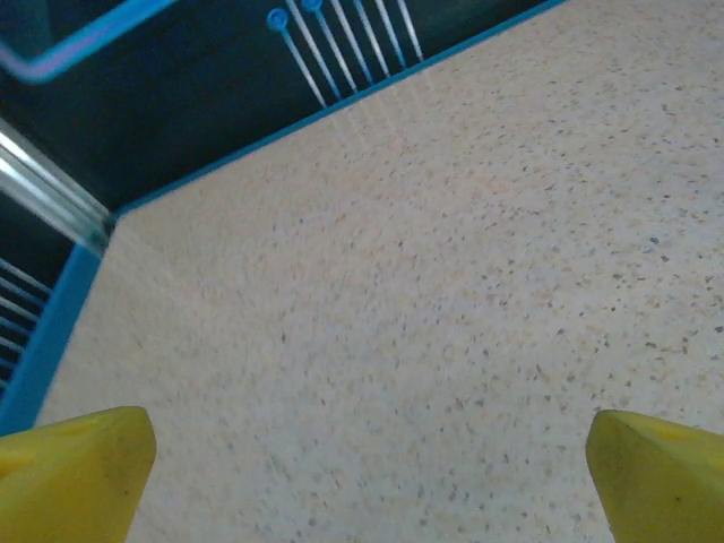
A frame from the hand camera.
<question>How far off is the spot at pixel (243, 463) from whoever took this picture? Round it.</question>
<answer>The spot at pixel (243, 463) lies at roughly 24 centimeters from the camera.</answer>
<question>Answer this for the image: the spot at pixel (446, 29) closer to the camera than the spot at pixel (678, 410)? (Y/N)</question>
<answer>N</answer>
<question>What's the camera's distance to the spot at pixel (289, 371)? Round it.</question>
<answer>The spot at pixel (289, 371) is at a depth of 26 centimeters.</answer>
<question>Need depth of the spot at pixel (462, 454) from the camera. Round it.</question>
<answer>The z-distance from the camera to the spot at pixel (462, 454) is 19 centimeters.</answer>
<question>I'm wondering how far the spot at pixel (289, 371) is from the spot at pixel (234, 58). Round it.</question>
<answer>From the spot at pixel (234, 58) to the spot at pixel (289, 371) it is 33 centimeters.</answer>
